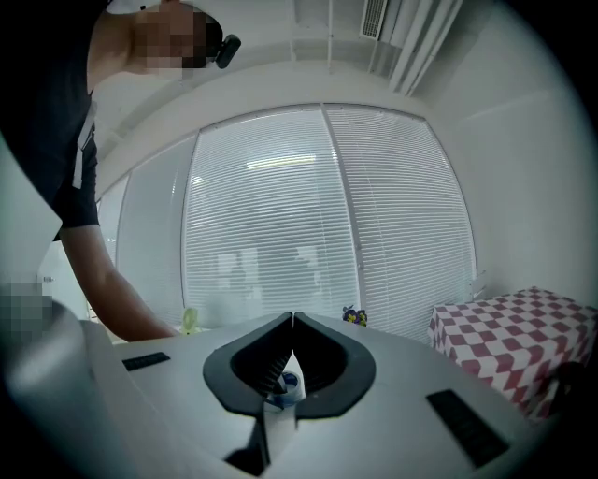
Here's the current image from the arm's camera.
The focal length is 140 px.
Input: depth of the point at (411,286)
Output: Measured from the camera, the point at (411,286) is 63.4 centimetres away.
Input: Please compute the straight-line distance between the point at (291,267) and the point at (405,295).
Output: The direct distance between the point at (291,267) and the point at (405,295) works out to 64.4 centimetres.
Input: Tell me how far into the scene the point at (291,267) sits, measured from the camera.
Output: In this image, the depth of the point at (291,267) is roughly 68.9 centimetres.
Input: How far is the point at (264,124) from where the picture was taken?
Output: The point at (264,124) has a depth from the camera of 80.2 centimetres.
